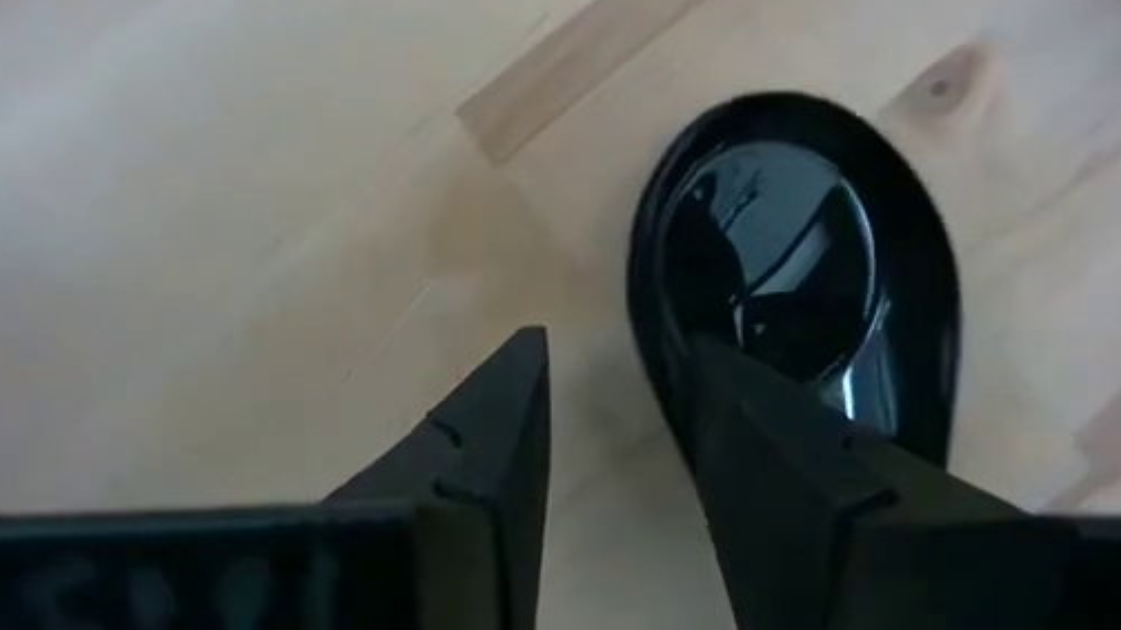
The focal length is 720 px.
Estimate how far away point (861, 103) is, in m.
0.120
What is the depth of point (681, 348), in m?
0.112
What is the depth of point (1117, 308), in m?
0.123
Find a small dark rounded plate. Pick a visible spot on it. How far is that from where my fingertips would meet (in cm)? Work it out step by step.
Where the fingertips would meet: pixel (626, 364), depth ≈ 11.0 cm
Small dark rounded plate: pixel (788, 252), depth ≈ 11.5 cm
Forward = object depth − fingertip depth = 11.5 − 11.0 = 0.5 cm
Right of the fingertips ≈ 2.6 cm
Down from the fingertips ≈ -1.7 cm
Total distance = √(forward² + right² + down²) = √(0.5² + 2.6² + (-1.7)²) = 3.1 cm
